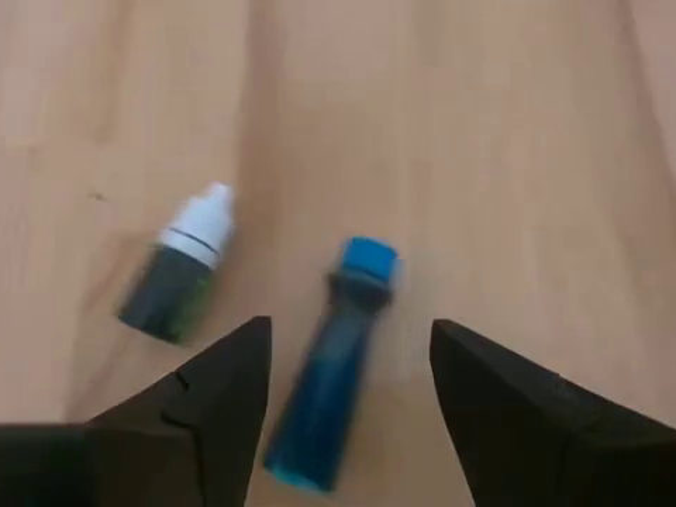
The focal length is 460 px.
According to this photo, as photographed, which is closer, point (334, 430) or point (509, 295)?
point (334, 430)

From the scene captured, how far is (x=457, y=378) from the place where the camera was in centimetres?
9.0

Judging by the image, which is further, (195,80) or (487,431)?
(195,80)

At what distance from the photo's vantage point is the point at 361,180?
5.86 inches

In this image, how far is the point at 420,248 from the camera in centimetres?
14.1

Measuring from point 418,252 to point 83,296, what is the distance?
10.5 centimetres

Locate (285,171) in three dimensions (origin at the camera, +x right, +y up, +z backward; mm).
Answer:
(-18, 27, -150)

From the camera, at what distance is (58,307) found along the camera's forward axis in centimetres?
13.8

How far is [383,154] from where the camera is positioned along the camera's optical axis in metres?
0.15

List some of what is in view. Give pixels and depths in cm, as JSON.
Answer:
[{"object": "blue bottle", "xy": [335, 369], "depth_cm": 11.5}, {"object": "white cap", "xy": [203, 220], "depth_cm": 12.9}]

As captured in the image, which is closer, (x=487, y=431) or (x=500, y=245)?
(x=487, y=431)

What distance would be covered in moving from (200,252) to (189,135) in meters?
0.05

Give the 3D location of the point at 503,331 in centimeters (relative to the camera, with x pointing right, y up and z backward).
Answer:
(4.7, -2.2, -13.3)

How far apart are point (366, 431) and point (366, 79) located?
0.379ft

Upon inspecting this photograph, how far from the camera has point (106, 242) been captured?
14.4 cm

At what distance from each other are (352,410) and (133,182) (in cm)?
10.3

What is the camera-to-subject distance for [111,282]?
14.0 centimetres

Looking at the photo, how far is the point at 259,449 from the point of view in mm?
123
